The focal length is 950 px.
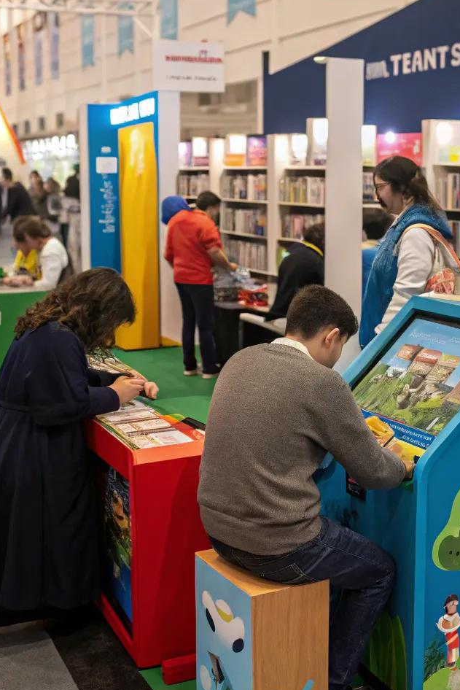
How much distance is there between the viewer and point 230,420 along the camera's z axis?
255cm

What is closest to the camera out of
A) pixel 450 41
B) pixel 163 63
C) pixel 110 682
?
pixel 110 682

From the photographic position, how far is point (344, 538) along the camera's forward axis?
2696 millimetres

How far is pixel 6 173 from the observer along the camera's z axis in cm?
1561

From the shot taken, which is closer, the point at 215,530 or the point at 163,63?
the point at 215,530

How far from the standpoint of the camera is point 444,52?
722 centimetres

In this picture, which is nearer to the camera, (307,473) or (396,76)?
(307,473)

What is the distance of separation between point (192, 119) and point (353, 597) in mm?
15242

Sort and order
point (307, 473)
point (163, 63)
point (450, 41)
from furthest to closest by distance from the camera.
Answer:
1. point (163, 63)
2. point (450, 41)
3. point (307, 473)

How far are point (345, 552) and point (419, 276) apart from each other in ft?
5.20

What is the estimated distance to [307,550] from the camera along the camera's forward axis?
261cm

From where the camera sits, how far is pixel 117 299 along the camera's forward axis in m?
3.39

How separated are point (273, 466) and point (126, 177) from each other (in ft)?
23.0

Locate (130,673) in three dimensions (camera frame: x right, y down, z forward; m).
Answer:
(-0.33, 1.08, 3.24)

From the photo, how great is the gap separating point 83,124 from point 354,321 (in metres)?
6.89

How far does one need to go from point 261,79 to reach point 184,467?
9090mm

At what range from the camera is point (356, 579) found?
2735mm

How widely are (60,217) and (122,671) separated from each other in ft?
51.8

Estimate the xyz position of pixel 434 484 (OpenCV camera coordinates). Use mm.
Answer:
(580, 392, 2734)

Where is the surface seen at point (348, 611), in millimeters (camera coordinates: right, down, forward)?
(347, 774, 2849)

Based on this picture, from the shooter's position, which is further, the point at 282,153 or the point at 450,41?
the point at 282,153

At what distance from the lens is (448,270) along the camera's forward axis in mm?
3941

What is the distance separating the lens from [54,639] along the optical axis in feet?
11.5
